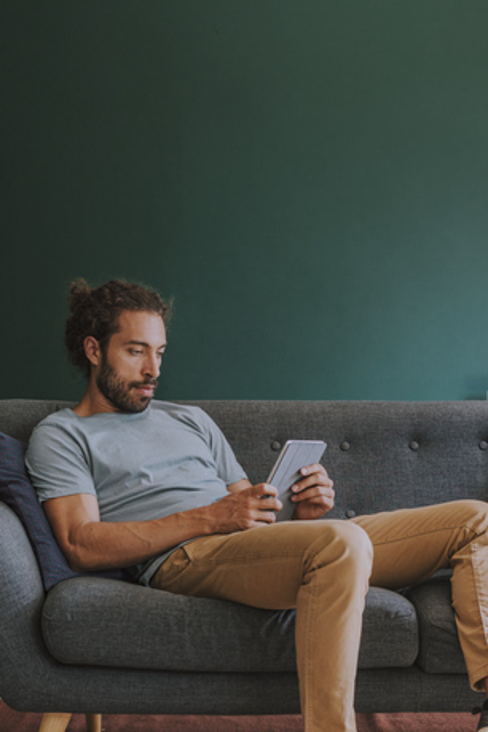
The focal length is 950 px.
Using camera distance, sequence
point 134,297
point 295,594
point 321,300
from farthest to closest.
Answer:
point 321,300, point 134,297, point 295,594

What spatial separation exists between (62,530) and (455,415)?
1.08m

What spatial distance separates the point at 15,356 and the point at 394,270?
139cm

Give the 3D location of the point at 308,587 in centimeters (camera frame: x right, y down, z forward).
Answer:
(12, 42, 176)

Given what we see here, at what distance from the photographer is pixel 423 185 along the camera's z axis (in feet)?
11.3

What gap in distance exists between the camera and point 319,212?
3425mm

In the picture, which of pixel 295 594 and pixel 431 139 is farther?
pixel 431 139

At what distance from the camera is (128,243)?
343 cm

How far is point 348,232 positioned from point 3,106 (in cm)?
131

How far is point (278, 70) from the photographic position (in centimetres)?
346

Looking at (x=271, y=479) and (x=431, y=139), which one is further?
(x=431, y=139)

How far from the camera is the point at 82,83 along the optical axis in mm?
3452

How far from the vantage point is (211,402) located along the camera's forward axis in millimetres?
2509

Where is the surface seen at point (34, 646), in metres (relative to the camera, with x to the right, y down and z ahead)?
(-0.41, 0.55, 1.85)

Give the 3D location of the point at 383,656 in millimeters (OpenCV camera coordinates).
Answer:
(274, 572, 1832)

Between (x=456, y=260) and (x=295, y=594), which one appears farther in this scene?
(x=456, y=260)

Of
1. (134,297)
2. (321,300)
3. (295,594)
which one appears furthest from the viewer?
(321,300)

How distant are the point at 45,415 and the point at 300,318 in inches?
49.4

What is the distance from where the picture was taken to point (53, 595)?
1879 millimetres

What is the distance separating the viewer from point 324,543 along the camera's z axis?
1.77 metres

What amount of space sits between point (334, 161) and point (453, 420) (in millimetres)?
1318

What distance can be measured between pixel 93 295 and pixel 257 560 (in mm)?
868

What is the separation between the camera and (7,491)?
2.03 meters
